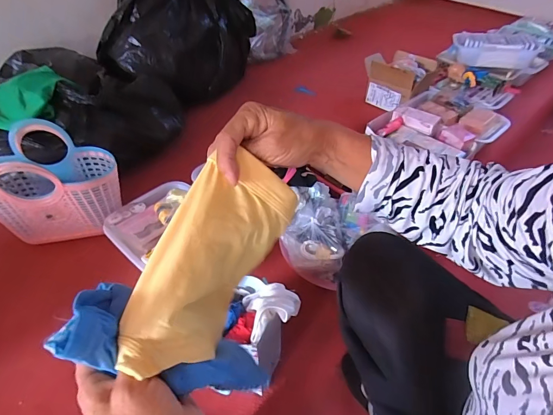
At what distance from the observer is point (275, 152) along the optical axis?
1.021 feet

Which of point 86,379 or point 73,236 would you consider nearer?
point 86,379

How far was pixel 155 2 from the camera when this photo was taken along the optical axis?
40.95 inches

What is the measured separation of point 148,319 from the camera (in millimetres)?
256

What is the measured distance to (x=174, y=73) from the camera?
3.555 feet

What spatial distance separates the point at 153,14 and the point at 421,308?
107.4cm

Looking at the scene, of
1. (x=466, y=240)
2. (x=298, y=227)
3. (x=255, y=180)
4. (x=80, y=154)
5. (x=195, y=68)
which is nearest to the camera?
(x=255, y=180)

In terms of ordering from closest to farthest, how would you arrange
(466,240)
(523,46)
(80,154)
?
(466,240), (80,154), (523,46)

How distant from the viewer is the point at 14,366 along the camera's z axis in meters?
0.589

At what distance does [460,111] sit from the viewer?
1144 mm

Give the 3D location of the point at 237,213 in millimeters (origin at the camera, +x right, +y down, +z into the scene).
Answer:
(-35, 5, 311)

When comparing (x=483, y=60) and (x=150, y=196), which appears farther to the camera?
(x=483, y=60)

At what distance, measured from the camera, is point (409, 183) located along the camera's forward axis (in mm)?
356

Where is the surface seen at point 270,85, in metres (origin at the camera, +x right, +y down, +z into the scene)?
(-0.026, -0.501, 1.402)

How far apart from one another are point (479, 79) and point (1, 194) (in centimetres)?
152.0

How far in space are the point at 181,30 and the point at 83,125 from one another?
0.468 metres

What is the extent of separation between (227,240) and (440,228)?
9.31 inches

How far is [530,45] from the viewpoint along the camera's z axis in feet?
4.370

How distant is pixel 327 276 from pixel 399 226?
0.938 feet

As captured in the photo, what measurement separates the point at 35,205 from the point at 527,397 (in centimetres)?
80.7

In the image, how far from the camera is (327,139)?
33.7cm

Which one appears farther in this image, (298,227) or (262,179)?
(298,227)

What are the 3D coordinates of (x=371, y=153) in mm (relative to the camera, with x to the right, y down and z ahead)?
(97, -55, 350)
